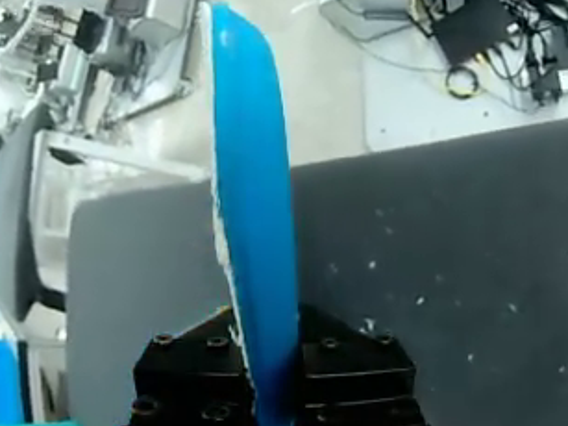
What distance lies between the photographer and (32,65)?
2.921m

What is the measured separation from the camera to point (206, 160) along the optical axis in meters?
1.577

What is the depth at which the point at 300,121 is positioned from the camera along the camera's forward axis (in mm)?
1260

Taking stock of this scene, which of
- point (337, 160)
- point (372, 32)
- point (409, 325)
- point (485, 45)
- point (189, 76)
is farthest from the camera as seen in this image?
point (189, 76)

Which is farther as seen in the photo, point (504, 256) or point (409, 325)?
point (409, 325)

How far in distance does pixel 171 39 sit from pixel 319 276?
6.064 feet

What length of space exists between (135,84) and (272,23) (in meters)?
0.972

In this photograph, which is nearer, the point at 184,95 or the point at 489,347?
the point at 489,347

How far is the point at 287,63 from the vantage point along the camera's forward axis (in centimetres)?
132.9

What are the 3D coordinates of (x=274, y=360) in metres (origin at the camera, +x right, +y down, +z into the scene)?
(-0.002, 0.033, 0.084)

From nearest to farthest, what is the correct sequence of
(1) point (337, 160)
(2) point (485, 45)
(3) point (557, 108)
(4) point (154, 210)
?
1. (1) point (337, 160)
2. (4) point (154, 210)
3. (3) point (557, 108)
4. (2) point (485, 45)

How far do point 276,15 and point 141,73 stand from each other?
3.106 ft

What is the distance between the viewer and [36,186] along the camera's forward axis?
3.388 feet

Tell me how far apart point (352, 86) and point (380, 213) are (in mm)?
991

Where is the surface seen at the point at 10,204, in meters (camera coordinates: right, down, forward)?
(-0.968, -0.001, 1.143)

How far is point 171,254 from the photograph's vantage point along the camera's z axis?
0.378 m

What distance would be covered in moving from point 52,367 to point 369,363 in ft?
5.877

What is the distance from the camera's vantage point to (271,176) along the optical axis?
78 mm

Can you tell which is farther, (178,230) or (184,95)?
(184,95)

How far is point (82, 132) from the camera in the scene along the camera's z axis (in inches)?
105.61

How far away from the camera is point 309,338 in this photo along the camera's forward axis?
0.095m

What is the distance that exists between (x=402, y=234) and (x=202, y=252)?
0.618 ft

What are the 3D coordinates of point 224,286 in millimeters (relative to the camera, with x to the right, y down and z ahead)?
(-49, 61, 320)
